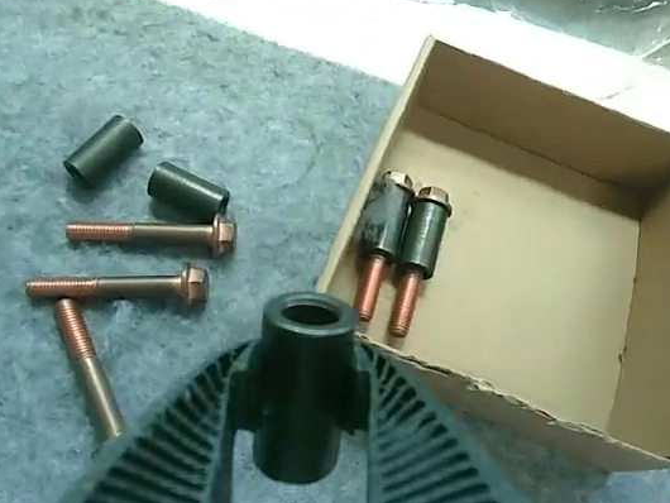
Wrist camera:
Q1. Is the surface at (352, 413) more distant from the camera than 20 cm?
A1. No.

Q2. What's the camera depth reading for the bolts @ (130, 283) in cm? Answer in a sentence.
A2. It's roughly 24.3 cm from the lens.

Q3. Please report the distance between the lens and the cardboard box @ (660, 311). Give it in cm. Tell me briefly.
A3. Around 25.5 cm.

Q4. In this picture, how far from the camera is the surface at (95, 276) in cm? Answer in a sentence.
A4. The surface at (95, 276) sits about 25.0 cm away.

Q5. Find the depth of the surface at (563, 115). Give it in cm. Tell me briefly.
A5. Roughly 28.3 cm.

